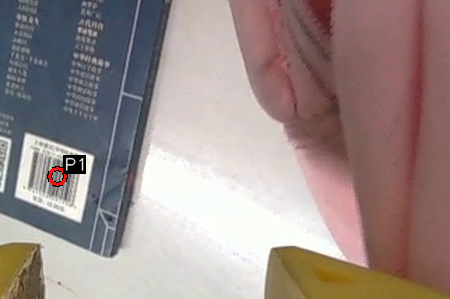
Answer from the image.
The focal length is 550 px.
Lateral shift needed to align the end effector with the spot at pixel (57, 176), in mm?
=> left by 40 mm
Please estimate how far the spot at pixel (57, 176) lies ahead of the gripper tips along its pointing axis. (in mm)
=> 119 mm
